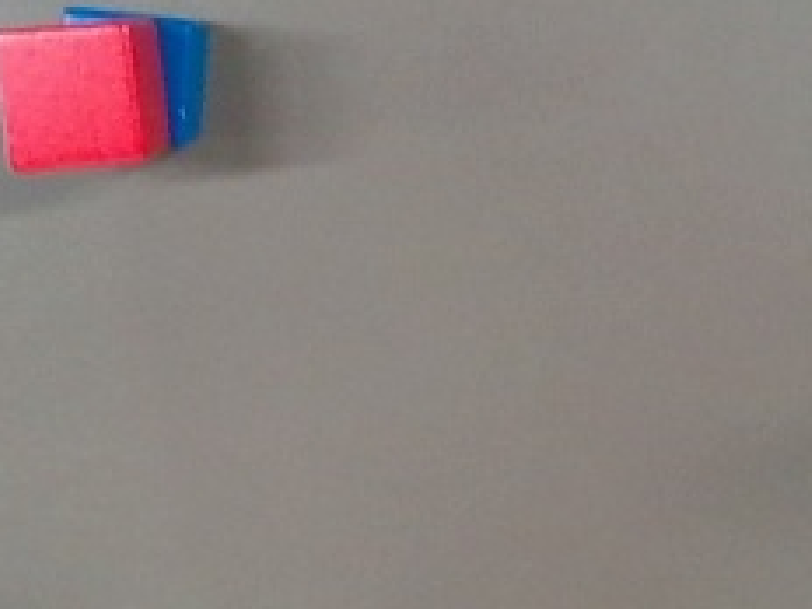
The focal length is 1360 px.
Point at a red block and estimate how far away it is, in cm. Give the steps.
Location: (82, 89)
Endpoints: (0, 101), (161, 89)
Size in the image = √((161 − 0)² + (101 − 89)²) = 161 px
Physical size ≈ 5.6 cm
Depth = focal length × physical size / size in the image = 1360 × 5.6 / 161 = 47.3 cm
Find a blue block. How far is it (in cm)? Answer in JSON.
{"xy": [183, 40], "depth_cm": 52.4}
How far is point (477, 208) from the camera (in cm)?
57.5
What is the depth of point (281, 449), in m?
0.599
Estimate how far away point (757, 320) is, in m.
0.585
